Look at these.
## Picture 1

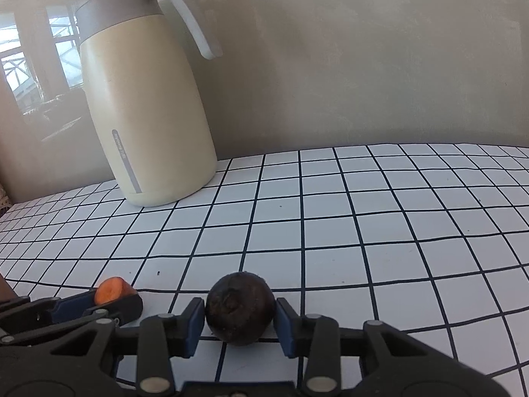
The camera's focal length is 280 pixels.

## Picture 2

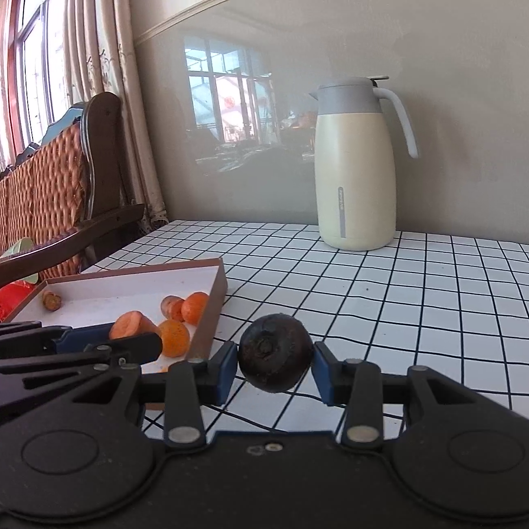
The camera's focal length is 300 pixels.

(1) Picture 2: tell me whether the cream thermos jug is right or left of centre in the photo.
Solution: right
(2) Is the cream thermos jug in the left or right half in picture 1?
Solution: left
